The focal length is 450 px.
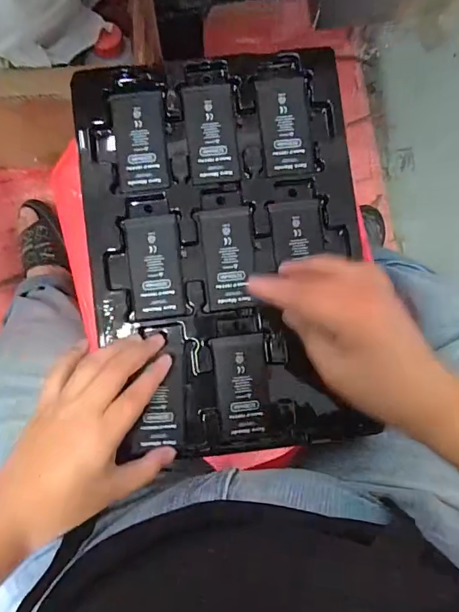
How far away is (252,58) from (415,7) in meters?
0.799

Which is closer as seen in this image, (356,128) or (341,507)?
(341,507)

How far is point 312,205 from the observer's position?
15.15 inches

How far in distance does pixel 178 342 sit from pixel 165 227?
0.096 metres

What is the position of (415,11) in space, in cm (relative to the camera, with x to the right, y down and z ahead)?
(39.3, -62.2, 95.8)

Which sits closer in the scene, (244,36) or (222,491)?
(222,491)

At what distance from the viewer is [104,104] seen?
380mm

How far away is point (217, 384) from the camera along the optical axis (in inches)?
14.75

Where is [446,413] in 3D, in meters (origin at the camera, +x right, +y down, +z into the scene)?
(0.126, 0.062, 0.264)

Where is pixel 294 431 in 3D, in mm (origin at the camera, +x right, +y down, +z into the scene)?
(53, 103, 374)

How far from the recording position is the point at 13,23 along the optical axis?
0.591 meters

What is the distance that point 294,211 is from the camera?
385 millimetres

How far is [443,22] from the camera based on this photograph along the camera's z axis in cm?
95.7

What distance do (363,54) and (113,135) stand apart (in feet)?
2.577

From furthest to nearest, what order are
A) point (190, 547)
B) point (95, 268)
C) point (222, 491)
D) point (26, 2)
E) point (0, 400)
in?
point (26, 2) > point (0, 400) > point (95, 268) > point (222, 491) > point (190, 547)

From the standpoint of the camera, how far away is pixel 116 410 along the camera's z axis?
31.5 centimetres

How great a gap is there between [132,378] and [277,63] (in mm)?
288

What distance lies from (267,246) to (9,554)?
282mm

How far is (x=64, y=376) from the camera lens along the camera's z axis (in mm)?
328

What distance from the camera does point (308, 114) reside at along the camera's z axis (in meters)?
0.387

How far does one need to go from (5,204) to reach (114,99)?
2.038ft

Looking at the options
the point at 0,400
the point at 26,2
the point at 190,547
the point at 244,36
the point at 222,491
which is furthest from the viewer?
the point at 244,36

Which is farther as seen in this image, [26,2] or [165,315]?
[26,2]
